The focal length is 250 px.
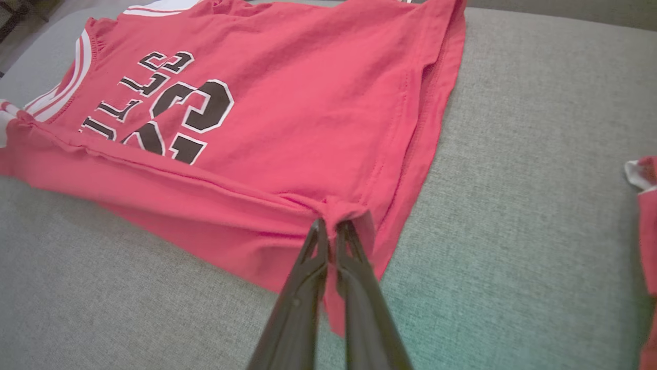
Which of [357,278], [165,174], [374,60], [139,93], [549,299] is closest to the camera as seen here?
[357,278]

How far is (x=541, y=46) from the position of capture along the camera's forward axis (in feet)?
0.580

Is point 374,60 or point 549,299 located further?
point 374,60

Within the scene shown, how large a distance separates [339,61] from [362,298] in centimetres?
18.7

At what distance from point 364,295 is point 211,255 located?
0.404 feet

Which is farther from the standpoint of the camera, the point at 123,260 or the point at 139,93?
the point at 139,93

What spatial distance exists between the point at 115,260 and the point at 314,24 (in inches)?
9.36

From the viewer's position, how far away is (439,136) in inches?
6.17

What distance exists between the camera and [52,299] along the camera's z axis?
18.2cm

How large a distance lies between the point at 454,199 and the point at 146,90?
273mm

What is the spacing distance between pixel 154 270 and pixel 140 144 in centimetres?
9.9

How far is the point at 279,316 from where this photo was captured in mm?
63

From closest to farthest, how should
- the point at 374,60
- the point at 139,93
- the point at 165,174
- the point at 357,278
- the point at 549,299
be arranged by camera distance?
the point at 357,278
the point at 549,299
the point at 165,174
the point at 374,60
the point at 139,93

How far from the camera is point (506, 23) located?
196 millimetres

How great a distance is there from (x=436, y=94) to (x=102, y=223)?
0.864 feet

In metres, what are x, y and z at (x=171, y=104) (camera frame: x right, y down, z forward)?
(-0.130, -0.084, 0.206)

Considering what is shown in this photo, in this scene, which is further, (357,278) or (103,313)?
(103,313)

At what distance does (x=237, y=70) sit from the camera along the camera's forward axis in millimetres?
204

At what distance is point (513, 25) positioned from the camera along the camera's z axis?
195 millimetres

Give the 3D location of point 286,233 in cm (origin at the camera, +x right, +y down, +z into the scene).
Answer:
(-2.3, 1.5, 13.8)

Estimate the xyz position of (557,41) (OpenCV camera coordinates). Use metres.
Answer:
(0.170, -0.121, 0.178)

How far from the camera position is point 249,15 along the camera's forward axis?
0.252 m

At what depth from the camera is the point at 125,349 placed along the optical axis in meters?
0.156
